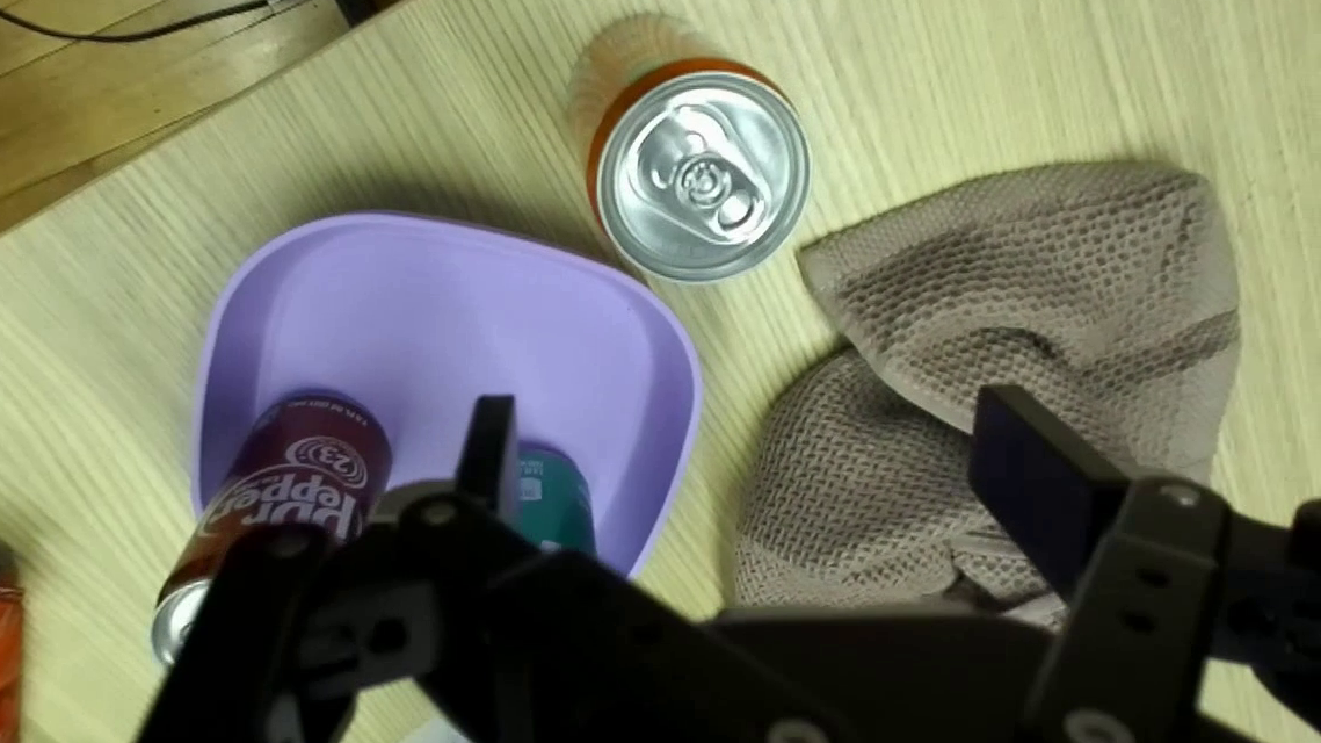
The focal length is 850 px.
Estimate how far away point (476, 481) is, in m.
0.128
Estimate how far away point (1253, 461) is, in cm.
39.7
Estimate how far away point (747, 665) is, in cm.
7.7
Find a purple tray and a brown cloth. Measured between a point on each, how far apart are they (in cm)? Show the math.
Purple tray: pixel (416, 312), depth ≈ 32.8 cm
Brown cloth: pixel (1045, 281), depth ≈ 31.2 cm
Offset in the image plane ≈ 23.5 cm
Depth offset = 32.8 - 31.2 = 1.6 cm
Total distance = sqrt(offset in the image plane^2 + depth offset^2) = sqrt(23.5^2 + 1.6^2) = 23.6 cm
